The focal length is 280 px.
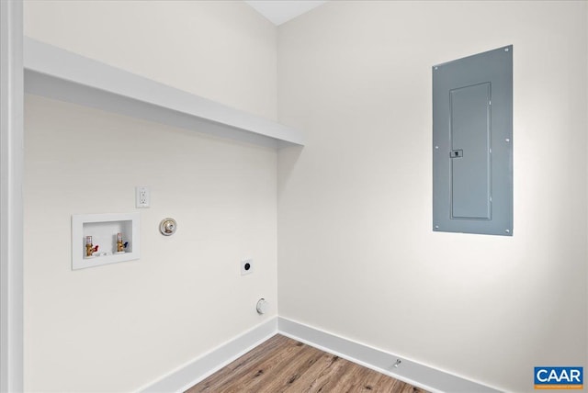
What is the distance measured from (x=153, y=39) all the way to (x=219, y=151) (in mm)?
707

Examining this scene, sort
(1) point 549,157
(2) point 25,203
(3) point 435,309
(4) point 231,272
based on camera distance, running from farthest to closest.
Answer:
1. (4) point 231,272
2. (3) point 435,309
3. (1) point 549,157
4. (2) point 25,203

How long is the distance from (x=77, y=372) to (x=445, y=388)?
1884 mm

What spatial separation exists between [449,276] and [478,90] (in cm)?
103

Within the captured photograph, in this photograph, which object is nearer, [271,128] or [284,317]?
[271,128]

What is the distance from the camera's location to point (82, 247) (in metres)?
1.29

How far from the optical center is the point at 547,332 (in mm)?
1365

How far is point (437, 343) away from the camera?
5.41ft

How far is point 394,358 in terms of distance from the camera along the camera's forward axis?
5.86ft

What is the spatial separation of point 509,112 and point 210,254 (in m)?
1.86

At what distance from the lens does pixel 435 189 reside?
1.64 meters

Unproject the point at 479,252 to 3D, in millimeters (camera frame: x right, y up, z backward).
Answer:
(994, -298, -1527)

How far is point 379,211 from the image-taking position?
73.0 inches

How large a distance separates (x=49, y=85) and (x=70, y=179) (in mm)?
385

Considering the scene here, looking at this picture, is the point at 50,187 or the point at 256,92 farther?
the point at 256,92

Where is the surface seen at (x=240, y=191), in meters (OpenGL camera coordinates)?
(-0.39, 0.04, -2.05)

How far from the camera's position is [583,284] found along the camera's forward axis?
1279 millimetres

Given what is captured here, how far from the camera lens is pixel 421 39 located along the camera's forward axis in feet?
5.59

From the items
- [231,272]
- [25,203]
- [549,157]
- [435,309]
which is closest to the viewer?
[25,203]

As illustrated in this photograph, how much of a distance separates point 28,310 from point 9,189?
3.96 feet

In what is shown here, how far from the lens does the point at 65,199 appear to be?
1.24 m

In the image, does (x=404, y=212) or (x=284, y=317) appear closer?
(x=404, y=212)

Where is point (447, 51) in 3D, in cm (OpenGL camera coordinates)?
(88, 82, -162)
